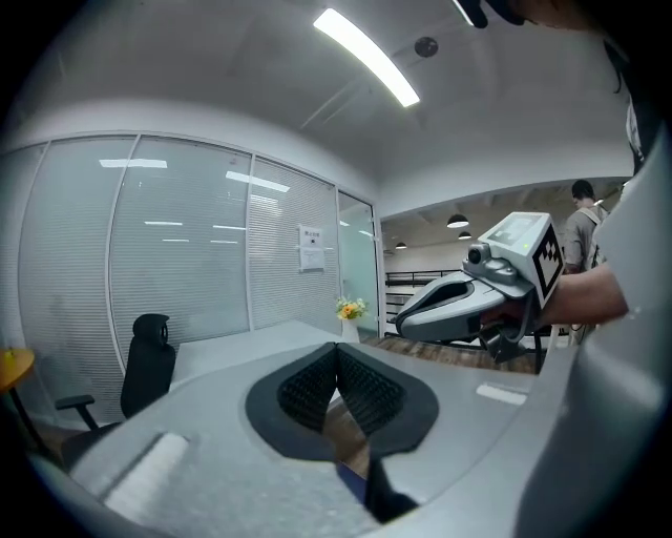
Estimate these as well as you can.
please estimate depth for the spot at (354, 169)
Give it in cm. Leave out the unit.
251.5
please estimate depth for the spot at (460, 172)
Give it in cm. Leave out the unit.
178.6
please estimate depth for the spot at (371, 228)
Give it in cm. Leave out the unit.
280.3
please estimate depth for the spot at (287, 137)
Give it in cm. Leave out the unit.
163.4
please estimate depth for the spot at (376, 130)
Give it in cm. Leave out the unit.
224.2
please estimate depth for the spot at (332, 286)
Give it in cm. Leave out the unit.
195.9
